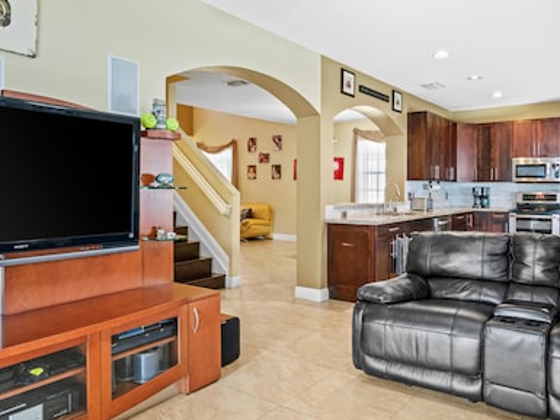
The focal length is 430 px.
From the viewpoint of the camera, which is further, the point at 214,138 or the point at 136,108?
the point at 214,138

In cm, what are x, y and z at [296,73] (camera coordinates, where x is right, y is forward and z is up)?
(18, 454, 146)

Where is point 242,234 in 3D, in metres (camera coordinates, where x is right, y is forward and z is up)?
(-0.84, 10.66, -0.57)

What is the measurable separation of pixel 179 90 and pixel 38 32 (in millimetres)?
4667

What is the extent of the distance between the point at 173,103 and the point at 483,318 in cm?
531

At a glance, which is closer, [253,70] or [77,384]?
[77,384]

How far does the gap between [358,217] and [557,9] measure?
3.07m

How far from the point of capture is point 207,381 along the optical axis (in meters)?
3.02

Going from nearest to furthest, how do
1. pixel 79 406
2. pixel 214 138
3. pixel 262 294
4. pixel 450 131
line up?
pixel 79 406 → pixel 262 294 → pixel 450 131 → pixel 214 138

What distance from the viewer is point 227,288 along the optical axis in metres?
5.93

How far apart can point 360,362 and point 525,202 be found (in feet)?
18.7

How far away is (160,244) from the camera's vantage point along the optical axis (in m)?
3.23

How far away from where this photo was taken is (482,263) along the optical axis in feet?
9.85

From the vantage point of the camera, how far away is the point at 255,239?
35.9ft

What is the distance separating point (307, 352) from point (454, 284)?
1296 millimetres

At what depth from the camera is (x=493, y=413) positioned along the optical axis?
2457mm

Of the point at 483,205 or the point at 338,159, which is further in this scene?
the point at 338,159

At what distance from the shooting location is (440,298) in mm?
3052

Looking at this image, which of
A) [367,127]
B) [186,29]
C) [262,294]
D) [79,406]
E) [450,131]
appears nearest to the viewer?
[79,406]

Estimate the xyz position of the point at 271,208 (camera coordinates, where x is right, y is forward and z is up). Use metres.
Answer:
(-0.17, 11.10, 0.06)

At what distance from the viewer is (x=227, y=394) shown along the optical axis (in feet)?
9.55

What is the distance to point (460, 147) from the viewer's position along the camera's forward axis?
24.9 ft

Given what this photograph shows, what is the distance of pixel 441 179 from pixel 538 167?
67.0 inches
